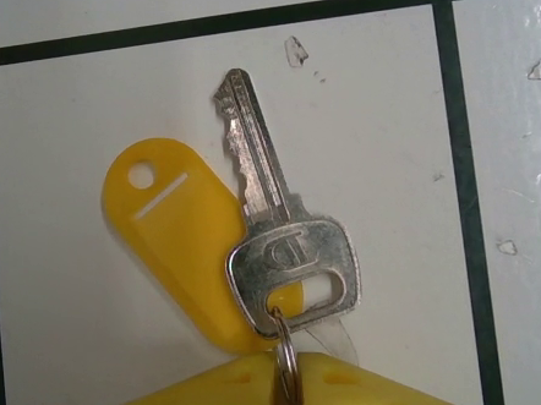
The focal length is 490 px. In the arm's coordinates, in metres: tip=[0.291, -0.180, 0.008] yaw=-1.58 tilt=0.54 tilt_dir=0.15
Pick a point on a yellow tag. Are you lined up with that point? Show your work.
Yellow tag: at (180, 222)
Spot straight below the gripper: (288, 373)
Offset right in the image ≈ -0.021 m
Offset up in the image ≈ 0.030 m
Image right, in the arm's axes = (cos(yaw), sin(yaw)) = (cos(-1.58), sin(-1.58)) = (-0.009, -1.000)
Image up, in the arm's axes = (-sin(yaw), cos(yaw)) = (1.000, -0.009)
Move = offset right * image right + offset up * image up = -0.021 * (-0.009, -1.000) + 0.030 * (1.000, -0.009) = (0.030, 0.021) m
New position = tip + move = (0.291, -0.180) + (0.030, 0.021) = (0.321, -0.159) m
Distance to move = sqrt(0.030^2 + 0.021^2) = 0.037 m
Lined up (within 0.02 m)? 0.037 >= 0.02, so no
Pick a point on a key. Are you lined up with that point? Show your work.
Key: at (289, 246)
Spot straight below the gripper: (288, 373)
Offset right in the image ≈ 0.001 m
Offset up in the image ≈ 0.025 m
Image right, in the arm's axes = (cos(yaw), sin(yaw)) = (cos(-1.58), sin(-1.58)) = (-0.009, -1.000)
Image up, in the arm's axes = (-sin(yaw), cos(yaw)) = (1.000, -0.009)
Move = offset right * image right + offset up * image up = 0.001 * (-0.009, -1.000) + 0.025 * (1.000, -0.009) = (0.025, -0.001) m
New position = tip + move = (0.291, -0.180) + (0.025, -0.001) = (0.316, -0.181) m
Distance to move = sqrt(0.025^2 + (-0.001)^2) = 0.025 m
Lined up (within 0.02 m)? 0.025 >= 0.02, so no
